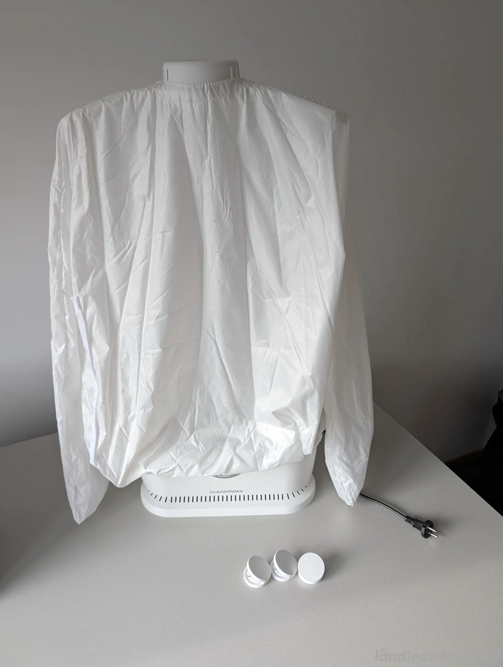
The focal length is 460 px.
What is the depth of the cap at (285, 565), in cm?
89.7
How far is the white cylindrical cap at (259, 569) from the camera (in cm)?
88.8
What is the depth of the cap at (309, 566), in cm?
89.1
